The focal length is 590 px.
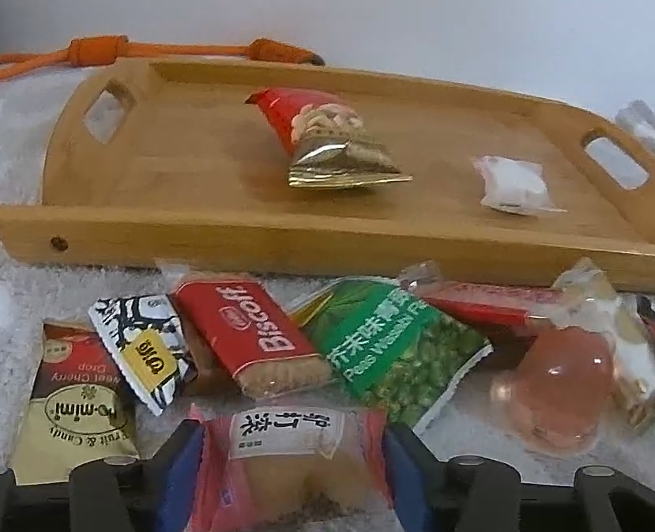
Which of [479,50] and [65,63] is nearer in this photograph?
[65,63]

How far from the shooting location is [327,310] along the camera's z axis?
21.4 centimetres

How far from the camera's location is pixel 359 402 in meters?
0.194

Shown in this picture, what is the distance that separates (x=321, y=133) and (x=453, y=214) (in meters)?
0.080

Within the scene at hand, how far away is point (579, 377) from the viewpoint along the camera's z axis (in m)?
0.189

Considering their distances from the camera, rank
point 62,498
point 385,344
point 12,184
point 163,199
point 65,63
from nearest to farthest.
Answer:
point 62,498
point 385,344
point 163,199
point 12,184
point 65,63

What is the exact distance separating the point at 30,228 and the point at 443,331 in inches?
6.67

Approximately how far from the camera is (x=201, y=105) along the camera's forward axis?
0.394m

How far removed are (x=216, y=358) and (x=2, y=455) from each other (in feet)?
0.264

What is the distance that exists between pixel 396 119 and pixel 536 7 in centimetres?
27.4

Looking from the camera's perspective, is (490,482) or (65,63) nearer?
(490,482)

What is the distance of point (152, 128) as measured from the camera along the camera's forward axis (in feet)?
1.153

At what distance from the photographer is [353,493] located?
0.144 meters

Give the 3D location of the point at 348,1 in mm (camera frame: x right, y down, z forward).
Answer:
(24, -277, 577)

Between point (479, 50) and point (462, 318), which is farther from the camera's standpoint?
point (479, 50)

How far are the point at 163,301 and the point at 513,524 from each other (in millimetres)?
151

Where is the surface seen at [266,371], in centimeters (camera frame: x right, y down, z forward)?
(-1.9, 3.3, 18.1)

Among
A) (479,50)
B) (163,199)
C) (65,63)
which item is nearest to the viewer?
(163,199)

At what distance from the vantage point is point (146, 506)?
9.2 cm

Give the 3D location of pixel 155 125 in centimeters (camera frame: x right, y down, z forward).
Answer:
(-10.8, -9.0, 35.5)

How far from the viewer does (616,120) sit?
1.795ft

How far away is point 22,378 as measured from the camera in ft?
0.629

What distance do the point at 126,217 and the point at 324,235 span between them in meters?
0.081
